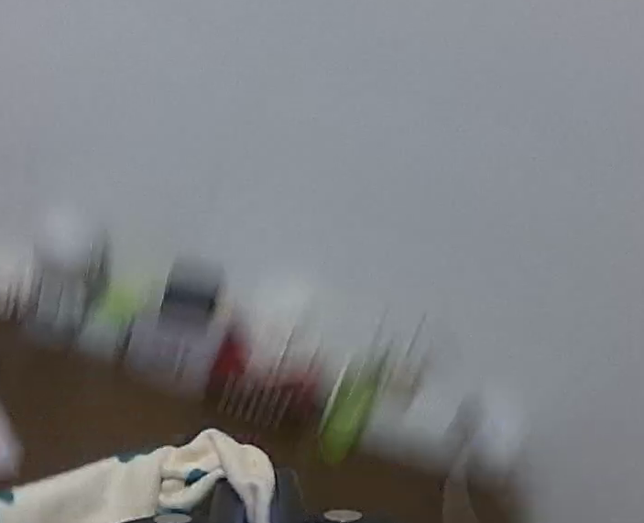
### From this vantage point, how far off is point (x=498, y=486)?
27.4in

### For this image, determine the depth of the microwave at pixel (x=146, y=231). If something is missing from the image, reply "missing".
missing

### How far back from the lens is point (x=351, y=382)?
27.1in

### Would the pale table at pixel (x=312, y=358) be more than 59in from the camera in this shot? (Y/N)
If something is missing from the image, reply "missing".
missing

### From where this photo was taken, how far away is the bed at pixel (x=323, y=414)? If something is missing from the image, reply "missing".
missing

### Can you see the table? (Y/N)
Y

